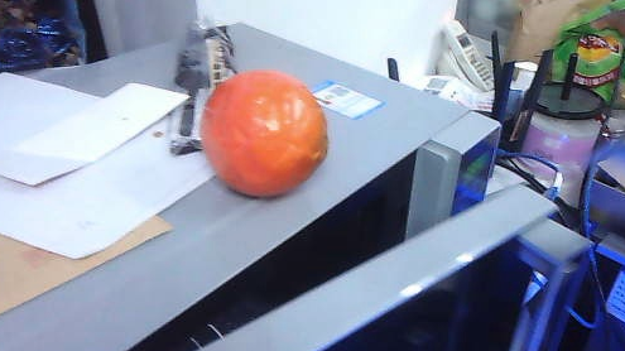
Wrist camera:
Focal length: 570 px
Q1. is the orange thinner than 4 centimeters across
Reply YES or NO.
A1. NO.

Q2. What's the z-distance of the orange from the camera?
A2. 32.2 centimeters.

